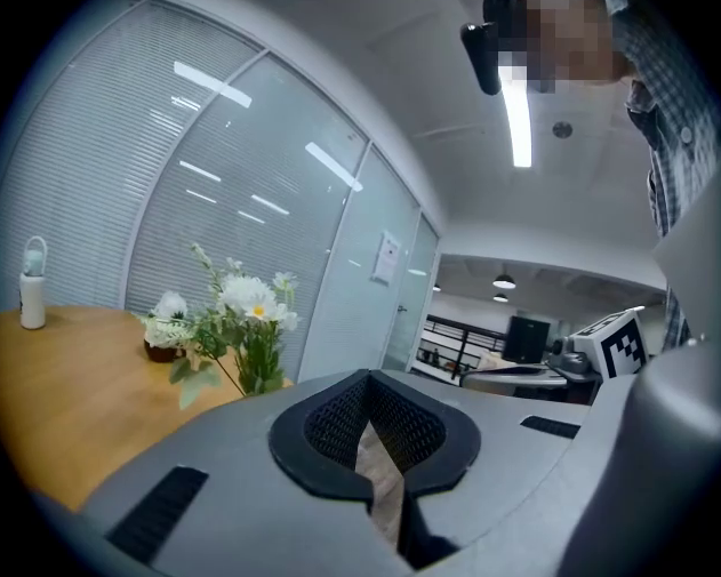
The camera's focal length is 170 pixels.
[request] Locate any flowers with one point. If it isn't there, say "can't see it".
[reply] column 237, row 312
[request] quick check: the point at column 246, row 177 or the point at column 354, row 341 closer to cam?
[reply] point at column 246, row 177
